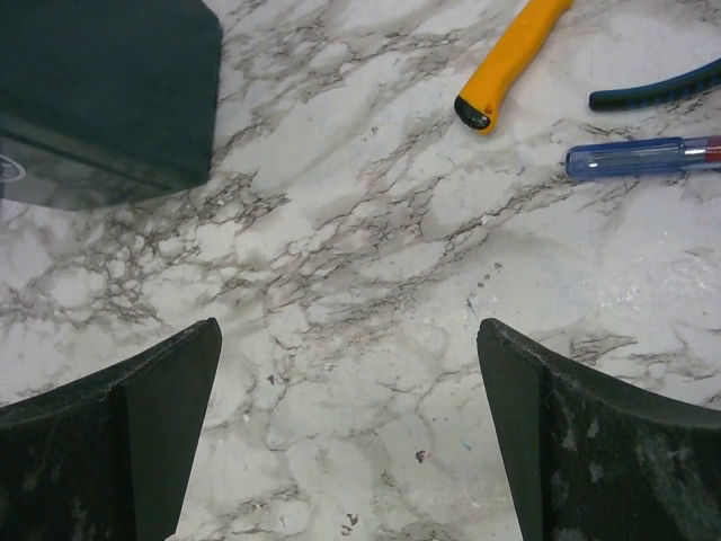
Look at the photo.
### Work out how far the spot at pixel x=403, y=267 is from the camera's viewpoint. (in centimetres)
36.3 centimetres

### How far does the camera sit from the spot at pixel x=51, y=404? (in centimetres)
8.3 centimetres

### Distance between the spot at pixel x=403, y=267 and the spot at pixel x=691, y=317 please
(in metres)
0.196 metres

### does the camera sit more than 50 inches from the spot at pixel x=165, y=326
no

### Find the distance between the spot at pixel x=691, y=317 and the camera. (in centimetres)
27.1 centimetres

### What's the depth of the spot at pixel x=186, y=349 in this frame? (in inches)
4.9 inches

